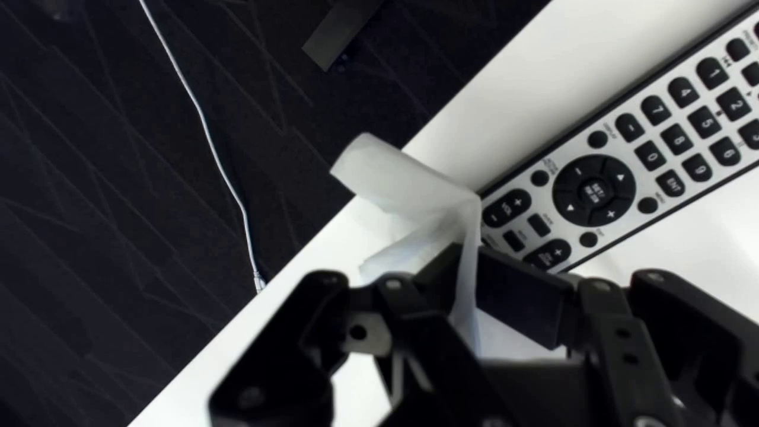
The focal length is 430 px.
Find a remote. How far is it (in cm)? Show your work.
Location: (629, 151)
Opposite edges: (610, 110), (676, 207)
Span in the image = sqrt((676 - 610)^2 + (207 - 110)^2) = 117 px
True span: about 4.7 cm
Distance = focal length * true span / span in the image = 430 * 4.7 / 117 = 17.3 cm
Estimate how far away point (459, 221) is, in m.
0.16
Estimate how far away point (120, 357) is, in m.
1.50
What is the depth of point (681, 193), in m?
0.17
